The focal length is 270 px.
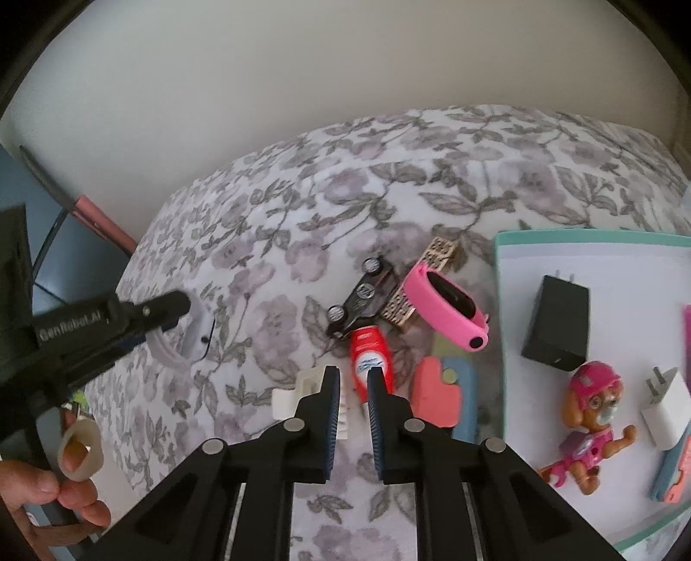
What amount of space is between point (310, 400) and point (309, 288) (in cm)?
16.3

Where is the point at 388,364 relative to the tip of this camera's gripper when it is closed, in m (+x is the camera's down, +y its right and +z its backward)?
(0.004, 0.024, -0.046)

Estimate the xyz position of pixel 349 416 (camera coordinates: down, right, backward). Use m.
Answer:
(0.081, -0.001, -0.181)

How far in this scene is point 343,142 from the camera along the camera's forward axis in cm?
35.1

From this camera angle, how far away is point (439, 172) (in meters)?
0.240

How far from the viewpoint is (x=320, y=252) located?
262 millimetres

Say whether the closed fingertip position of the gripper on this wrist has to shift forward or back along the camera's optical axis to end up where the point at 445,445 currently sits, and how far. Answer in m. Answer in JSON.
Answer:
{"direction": "back", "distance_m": 0.063}

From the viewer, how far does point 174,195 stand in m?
0.645

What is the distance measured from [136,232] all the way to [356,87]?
55.00 inches

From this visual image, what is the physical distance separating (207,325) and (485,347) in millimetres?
198

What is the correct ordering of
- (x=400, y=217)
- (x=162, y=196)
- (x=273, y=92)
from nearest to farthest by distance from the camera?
(x=400, y=217) < (x=273, y=92) < (x=162, y=196)

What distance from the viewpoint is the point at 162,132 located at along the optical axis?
474 mm

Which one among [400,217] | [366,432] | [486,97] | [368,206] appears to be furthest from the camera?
[486,97]

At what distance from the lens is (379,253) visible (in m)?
0.233

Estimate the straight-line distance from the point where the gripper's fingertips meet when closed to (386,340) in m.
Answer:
0.072

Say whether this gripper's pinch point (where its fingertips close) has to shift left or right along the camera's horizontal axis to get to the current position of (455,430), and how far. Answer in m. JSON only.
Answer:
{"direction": "right", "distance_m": 0.060}

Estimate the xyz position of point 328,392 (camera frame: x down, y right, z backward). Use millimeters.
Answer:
(34, -9, -97)

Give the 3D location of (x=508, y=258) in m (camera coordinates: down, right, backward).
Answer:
(-0.035, 0.122, -0.178)

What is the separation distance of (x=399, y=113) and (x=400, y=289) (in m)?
0.330

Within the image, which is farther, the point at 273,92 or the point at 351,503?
the point at 273,92

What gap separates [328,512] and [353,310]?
15.4 centimetres

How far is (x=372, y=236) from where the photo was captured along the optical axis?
24.5 centimetres

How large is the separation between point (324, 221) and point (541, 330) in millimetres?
234

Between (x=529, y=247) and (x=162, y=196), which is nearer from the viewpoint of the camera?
(x=529, y=247)

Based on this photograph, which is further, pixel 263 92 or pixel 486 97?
pixel 263 92

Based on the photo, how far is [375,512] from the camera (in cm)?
14.1

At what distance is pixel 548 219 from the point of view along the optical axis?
0.589ft
